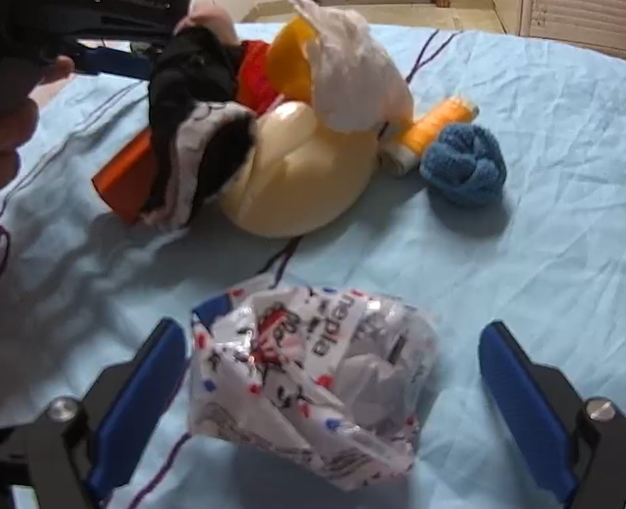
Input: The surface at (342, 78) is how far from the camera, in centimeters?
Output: 14.4
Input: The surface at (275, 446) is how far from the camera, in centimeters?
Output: 8.5
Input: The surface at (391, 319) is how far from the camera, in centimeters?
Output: 11.1
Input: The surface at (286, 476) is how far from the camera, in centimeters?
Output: 10.8
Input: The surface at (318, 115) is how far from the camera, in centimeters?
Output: 15.1
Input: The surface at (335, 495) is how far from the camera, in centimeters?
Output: 10.3
